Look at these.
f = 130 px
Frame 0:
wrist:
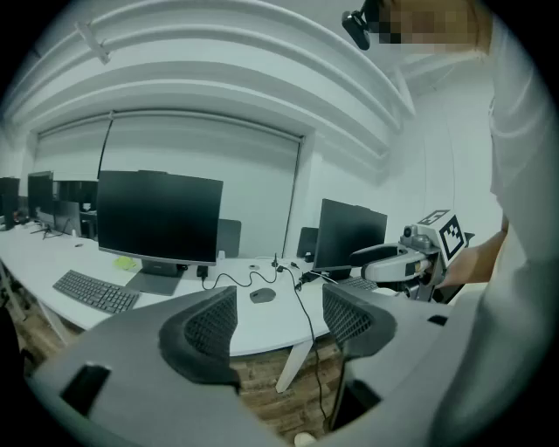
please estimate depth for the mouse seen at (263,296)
It's 0.488 metres away.

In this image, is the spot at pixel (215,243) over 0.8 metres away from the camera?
Nope

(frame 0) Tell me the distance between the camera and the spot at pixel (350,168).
1.114 metres, roughly.

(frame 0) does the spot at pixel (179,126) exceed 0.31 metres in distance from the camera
Yep

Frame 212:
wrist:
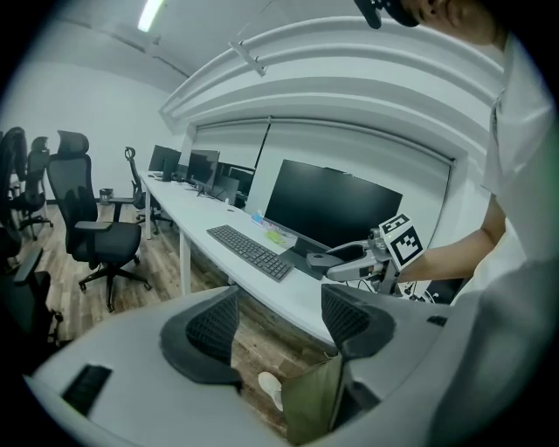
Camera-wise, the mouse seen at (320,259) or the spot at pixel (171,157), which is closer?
The mouse seen at (320,259), I think.

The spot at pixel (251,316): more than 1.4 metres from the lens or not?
Nope

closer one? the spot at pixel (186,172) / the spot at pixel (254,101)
The spot at pixel (254,101), by the look of it.

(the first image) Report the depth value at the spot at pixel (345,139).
It's roughly 1.041 metres from the lens.

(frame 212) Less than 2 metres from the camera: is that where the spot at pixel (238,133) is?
Yep

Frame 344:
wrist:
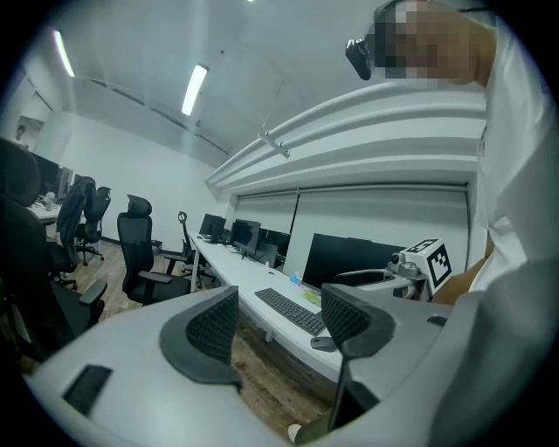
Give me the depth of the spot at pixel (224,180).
It's roughly 2.908 metres from the lens.

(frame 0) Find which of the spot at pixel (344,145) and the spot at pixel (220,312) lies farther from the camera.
It's the spot at pixel (344,145).

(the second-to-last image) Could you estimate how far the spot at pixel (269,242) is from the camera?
Roughly 0.715 metres from the viewpoint.

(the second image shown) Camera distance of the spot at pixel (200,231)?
It's about 0.566 metres away.

